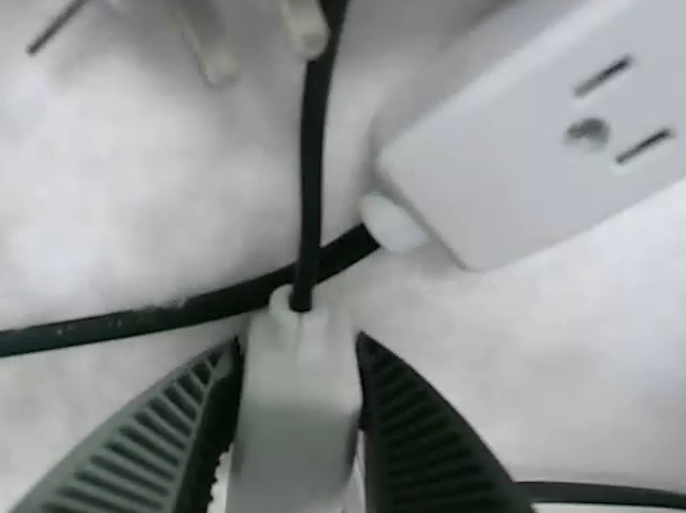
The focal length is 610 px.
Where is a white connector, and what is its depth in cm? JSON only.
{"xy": [570, 108], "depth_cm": 7.9}
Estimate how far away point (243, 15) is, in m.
0.09
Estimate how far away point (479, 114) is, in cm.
8.0
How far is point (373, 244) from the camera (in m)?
0.11
